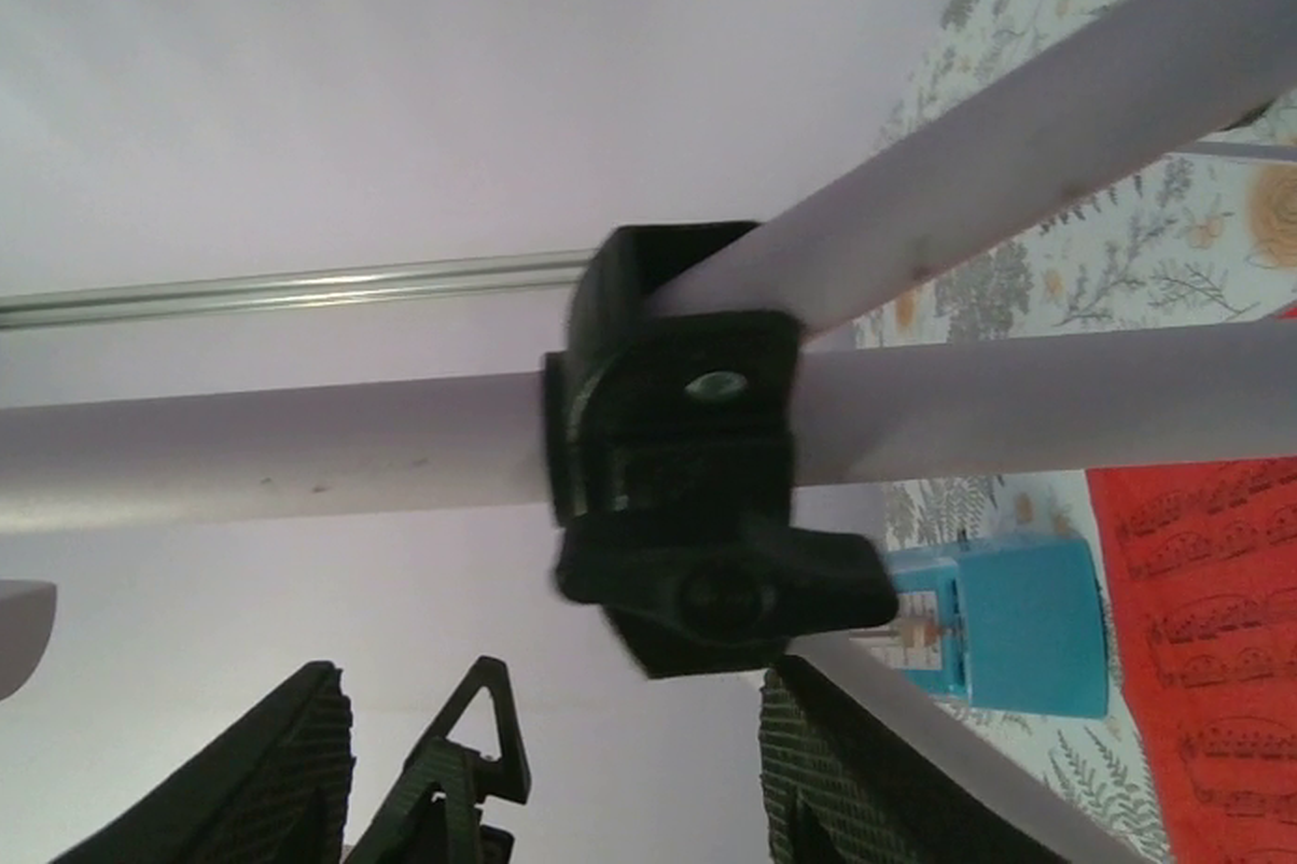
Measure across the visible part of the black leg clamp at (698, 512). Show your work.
Actual span ~ 5.1 cm
Edges: (605, 243), (753, 668)
Span in pixels = sqrt((753 - 605)**2 + (668 - 243)**2) = 450 px
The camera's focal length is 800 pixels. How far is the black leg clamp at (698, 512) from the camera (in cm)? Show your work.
Depth = focal length * actual span / span in pixels = 800 * 5.1 / 450 = 9.1 cm
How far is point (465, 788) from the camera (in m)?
0.312
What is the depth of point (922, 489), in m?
0.630
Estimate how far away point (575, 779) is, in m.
0.733
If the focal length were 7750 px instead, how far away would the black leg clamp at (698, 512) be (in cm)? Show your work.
Depth = focal length * actual span / span in pixels = 7750 * 5.1 / 450 = 87.8 cm
